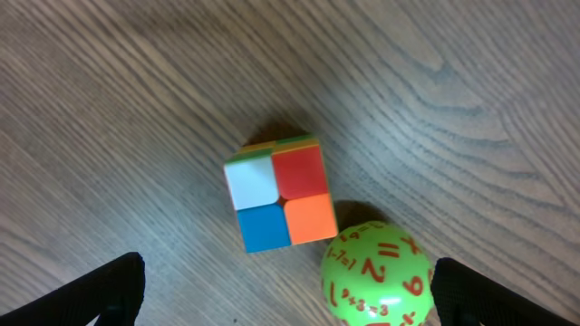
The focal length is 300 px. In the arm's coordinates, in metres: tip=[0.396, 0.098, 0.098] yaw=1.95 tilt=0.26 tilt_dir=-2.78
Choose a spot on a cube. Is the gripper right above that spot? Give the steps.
Cube: pixel (278, 192)
Going straight down, the gripper lands at: (288, 209)
Gap right in the image ≈ -0.005 m
Gap up in the image ≈ 0.009 m
Image right, in the arm's axes = (cos(yaw), sin(yaw)) = (cos(1.95), sin(1.95)) = (-0.370, 0.929)
Image up, in the arm's axes = (-sin(yaw), cos(yaw)) = (-0.929, -0.370)
Move = gap right × image right + gap up × image up = -0.005 × (-0.370, 0.929) + 0.009 × (-0.929, -0.370) = (-0.007, -0.008) m
New position = tip + move = (0.396, 0.098) + (-0.007, -0.008) = (0.389, 0.090) m
Distance to move = √((-0.007)² + (-0.008)²) = 0.011 m
Lined up (within 0.02 m)? 0.011 < 0.02, so yes
